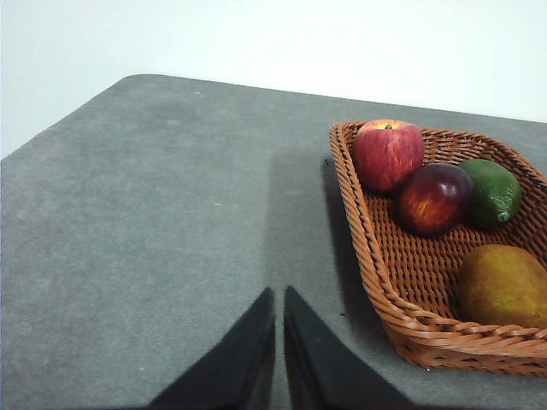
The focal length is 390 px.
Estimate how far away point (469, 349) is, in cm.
19.0
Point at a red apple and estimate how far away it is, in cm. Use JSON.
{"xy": [388, 145], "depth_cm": 36.2}
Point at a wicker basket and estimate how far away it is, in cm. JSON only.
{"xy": [408, 271], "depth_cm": 30.5}
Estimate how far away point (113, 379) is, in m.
0.212
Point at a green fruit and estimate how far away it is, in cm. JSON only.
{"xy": [497, 198], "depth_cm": 33.7}
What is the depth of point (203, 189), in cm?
39.1
